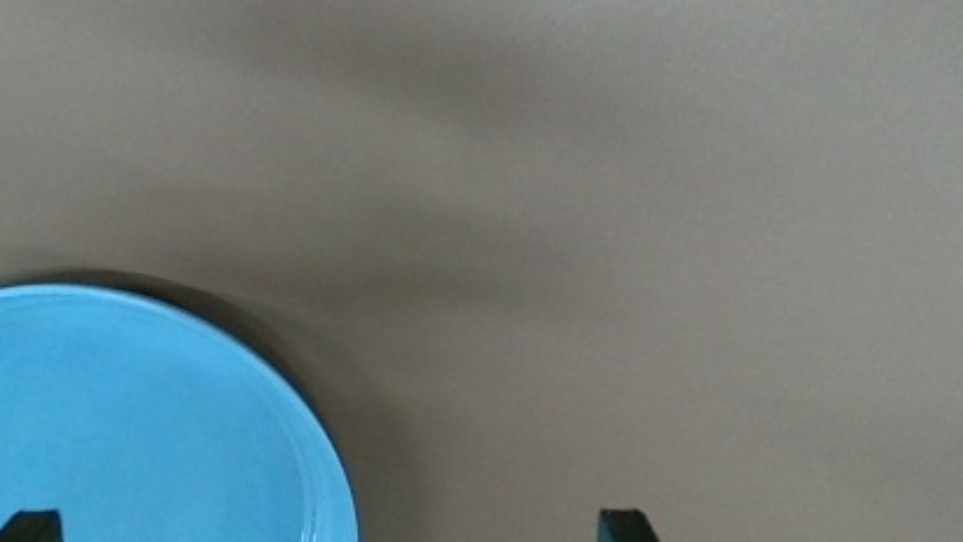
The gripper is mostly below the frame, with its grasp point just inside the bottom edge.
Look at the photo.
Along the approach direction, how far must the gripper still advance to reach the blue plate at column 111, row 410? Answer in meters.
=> 0.168 metres.
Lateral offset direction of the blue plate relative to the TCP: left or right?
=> Left, no doubt.
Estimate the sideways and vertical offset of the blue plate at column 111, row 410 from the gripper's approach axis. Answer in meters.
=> It's 0.093 metres left and 0.035 metres down in the gripper's frame.
